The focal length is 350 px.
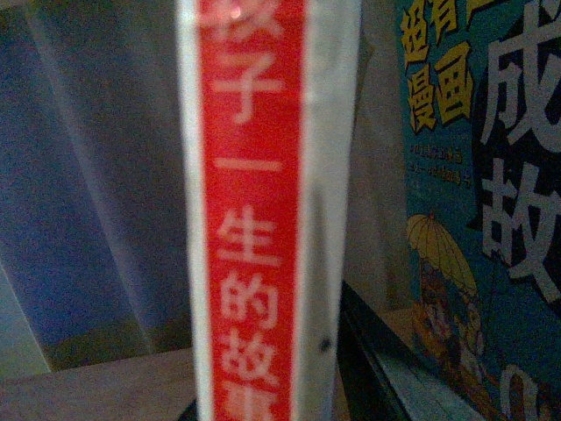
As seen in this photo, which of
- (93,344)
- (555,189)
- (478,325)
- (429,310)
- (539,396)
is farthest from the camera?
(93,344)

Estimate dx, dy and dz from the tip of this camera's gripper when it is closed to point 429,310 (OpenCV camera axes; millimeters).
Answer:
(75, 32, 94)

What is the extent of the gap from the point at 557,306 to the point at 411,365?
6.4cm

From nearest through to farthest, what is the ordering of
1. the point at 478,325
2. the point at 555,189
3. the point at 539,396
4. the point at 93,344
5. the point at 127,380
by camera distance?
1. the point at 555,189
2. the point at 539,396
3. the point at 478,325
4. the point at 127,380
5. the point at 93,344

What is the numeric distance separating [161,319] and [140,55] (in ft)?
1.000

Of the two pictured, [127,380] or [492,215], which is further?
[127,380]

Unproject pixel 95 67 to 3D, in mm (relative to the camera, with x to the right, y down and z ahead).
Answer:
(-193, -155, 362)

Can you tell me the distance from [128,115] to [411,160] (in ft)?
1.014

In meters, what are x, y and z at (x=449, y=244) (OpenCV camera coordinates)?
(0.078, 0.013, 0.161)

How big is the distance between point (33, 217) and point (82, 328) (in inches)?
6.03

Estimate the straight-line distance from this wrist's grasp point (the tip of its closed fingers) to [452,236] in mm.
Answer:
88

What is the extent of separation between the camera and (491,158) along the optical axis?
0.120m

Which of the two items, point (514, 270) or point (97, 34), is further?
point (97, 34)

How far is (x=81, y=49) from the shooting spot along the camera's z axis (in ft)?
1.174

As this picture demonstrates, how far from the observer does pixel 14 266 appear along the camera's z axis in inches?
17.09

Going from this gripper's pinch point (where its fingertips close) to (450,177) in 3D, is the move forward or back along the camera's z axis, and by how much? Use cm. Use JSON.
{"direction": "forward", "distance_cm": 4.9}

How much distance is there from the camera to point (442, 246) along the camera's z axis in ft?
0.551

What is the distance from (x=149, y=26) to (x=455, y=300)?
365 mm

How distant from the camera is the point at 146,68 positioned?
361mm

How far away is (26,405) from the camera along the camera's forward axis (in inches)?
13.13

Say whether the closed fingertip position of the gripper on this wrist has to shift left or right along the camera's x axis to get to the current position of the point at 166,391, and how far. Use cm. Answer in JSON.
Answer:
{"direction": "left", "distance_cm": 10.8}

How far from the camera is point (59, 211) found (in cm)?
41.3

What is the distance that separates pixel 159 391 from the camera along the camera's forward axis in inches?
12.08

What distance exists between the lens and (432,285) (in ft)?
0.610

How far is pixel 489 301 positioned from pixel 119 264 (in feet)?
1.305

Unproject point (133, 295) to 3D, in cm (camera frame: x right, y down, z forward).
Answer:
(-18.2, 9.9, 43.2)

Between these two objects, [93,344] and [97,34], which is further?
[93,344]
